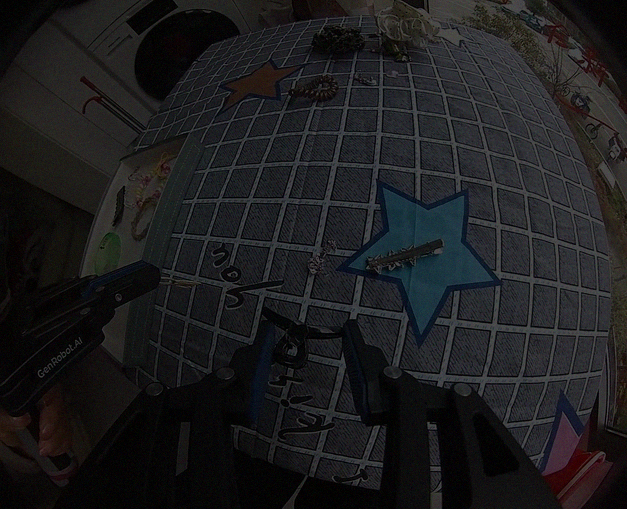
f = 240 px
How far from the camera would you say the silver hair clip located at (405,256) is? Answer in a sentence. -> It's about 173 millimetres away.
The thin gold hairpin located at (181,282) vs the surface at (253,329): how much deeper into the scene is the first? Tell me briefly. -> 32 millimetres.
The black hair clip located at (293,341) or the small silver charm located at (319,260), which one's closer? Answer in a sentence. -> The black hair clip is nearer the lens.
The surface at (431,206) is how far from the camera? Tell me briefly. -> Roughly 182 millimetres.
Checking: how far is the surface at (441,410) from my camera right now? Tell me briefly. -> 61 millimetres.
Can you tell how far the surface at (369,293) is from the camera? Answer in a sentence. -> I'd estimate 182 millimetres.
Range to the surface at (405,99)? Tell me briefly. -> Roughly 215 millimetres from the viewpoint.
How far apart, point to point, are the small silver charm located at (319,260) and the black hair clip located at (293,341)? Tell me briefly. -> About 86 millimetres, straight-line.
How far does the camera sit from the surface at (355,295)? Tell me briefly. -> 184 millimetres.
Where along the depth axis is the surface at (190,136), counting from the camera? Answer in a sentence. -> It's 246 millimetres away.
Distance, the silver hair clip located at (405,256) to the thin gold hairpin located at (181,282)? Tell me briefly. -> Straight line: 218 millimetres.
